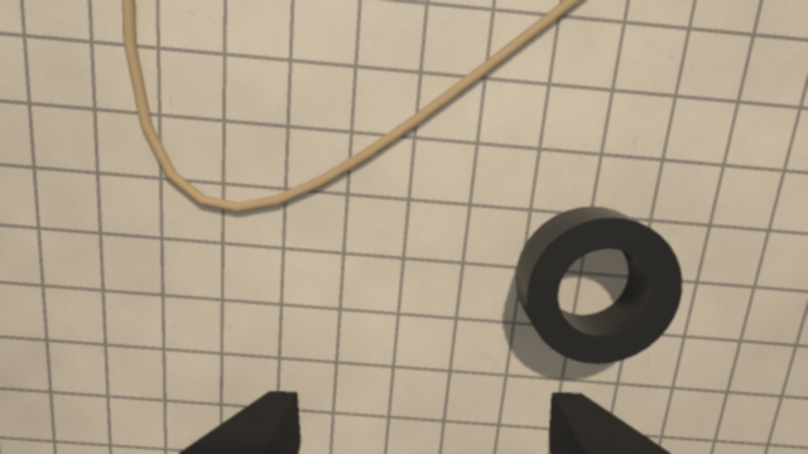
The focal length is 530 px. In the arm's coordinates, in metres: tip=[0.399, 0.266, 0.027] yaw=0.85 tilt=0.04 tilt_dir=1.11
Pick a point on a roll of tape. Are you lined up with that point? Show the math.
Roll of tape: at (626, 314)
Spot straight below the gripper: (413, 281)
Error right in the image ≈ 0.077 m
Error up in the image ≈ -0.011 m
Image right, in the arm's axes = (cos(yaw), sin(yaw)) = (cos(0.85), sin(0.85)) = (0.660, 0.751)
Image up, in the arm's axes = (-sin(yaw), cos(yaw)) = (-0.751, 0.660)
Move = error right * image right + error up * image up = 0.077 * (0.660, 0.751) + (-0.011) * (-0.751, 0.660) = (0.059, 0.051) m
Target = tip + move = (0.399, 0.266) + (0.059, 0.051) = (0.458, 0.317) m
Distance to move = sqrt(0.059^2 + 0.051^2) = 0.078 m
Lined up (within 0.02 m)? 0.078 >= 0.02, so no
